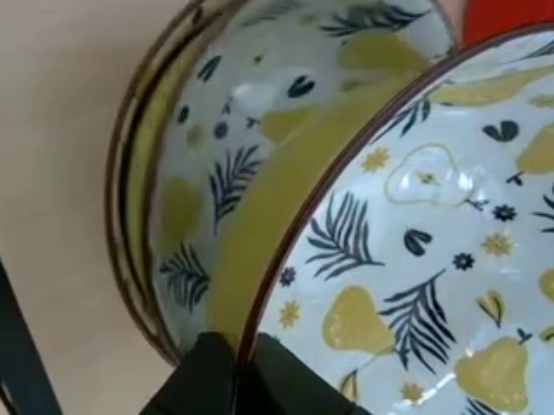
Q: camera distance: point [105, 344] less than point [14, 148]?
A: No.
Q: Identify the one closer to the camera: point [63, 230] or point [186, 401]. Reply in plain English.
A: Closer: point [186, 401]
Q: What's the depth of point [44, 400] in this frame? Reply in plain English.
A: Close to 185mm.
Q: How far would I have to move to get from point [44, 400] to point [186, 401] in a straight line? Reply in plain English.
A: About 143mm, straight-line.
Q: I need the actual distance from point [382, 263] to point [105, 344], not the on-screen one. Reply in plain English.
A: The distance is about 101mm.
